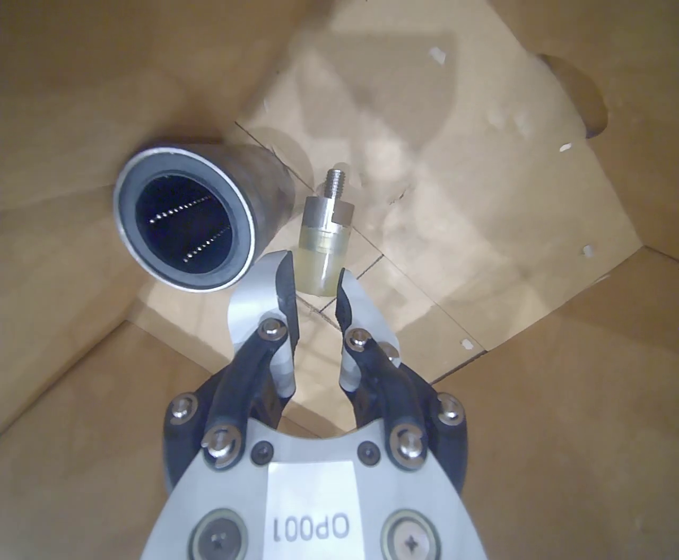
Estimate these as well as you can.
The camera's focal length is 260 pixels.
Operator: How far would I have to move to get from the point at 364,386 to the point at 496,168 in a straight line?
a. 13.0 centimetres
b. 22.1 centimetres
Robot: a
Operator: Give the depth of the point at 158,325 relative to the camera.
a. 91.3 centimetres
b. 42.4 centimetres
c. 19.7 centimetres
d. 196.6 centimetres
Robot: c
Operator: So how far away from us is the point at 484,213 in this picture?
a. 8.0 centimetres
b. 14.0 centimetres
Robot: b
